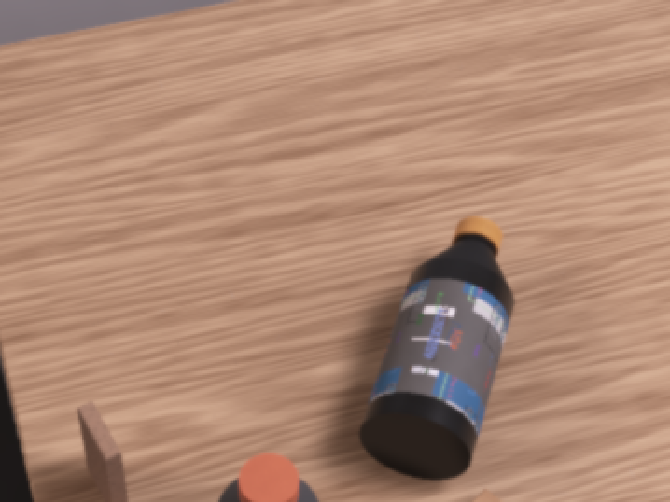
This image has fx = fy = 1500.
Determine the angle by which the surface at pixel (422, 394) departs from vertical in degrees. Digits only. 86
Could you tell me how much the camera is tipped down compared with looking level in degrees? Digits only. 51
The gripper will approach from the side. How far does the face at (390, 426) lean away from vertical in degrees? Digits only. 0
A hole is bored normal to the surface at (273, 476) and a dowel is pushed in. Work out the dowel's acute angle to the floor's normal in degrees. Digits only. 0
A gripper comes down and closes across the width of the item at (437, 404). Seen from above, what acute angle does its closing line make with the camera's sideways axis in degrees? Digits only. 13
